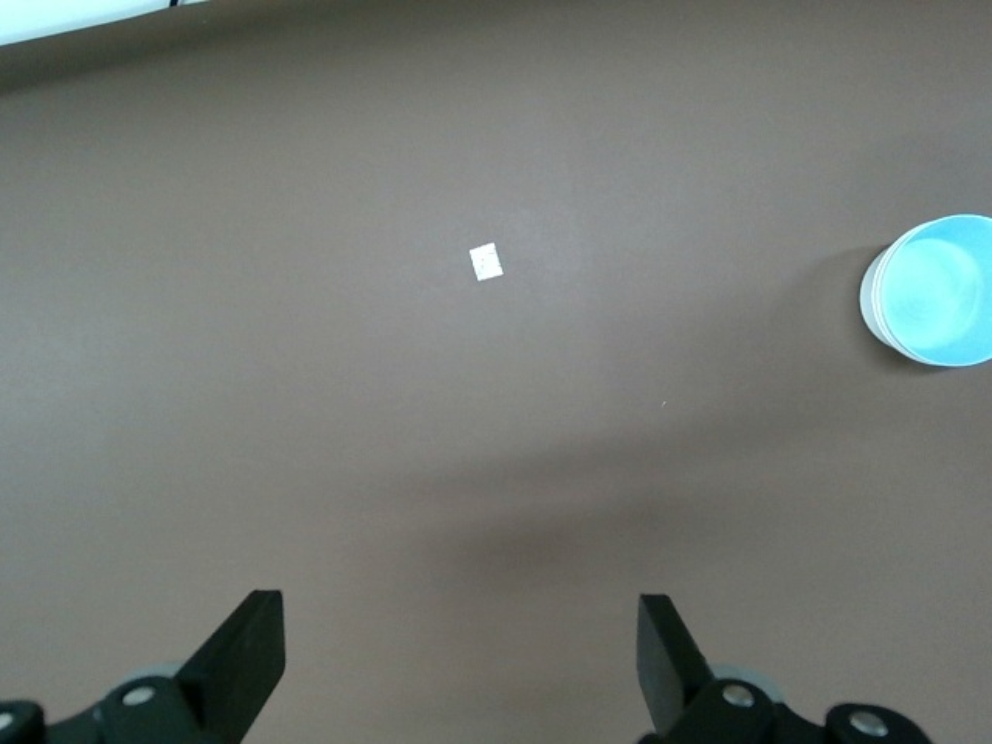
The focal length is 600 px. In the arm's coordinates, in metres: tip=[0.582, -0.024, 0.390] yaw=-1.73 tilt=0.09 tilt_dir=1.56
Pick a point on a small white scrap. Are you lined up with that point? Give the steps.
Small white scrap: at (487, 267)
Going straight down, the gripper lands at: (527, 401)
Offset right in the image ~ -0.034 m
Offset up in the image ~ 0.125 m
Image right, in the arm's axes = (cos(yaw), sin(yaw)) = (cos(-1.73), sin(-1.73)) = (-0.159, -0.987)
Image up, in the arm's axes = (-sin(yaw), cos(yaw)) = (0.987, -0.159)
Move = offset right * image right + offset up * image up = -0.034 * (-0.159, -0.987) + 0.125 * (0.987, -0.159) = (0.129, 0.014) m
Goal = tip + move = (0.582, -0.024) + (0.129, 0.014) = (0.711, -0.010) m
Distance to move = sqrt(0.129**2 + 0.014**2) = 0.130 m
Lined up (within 0.02 m)? 0.130 >= 0.02, so no
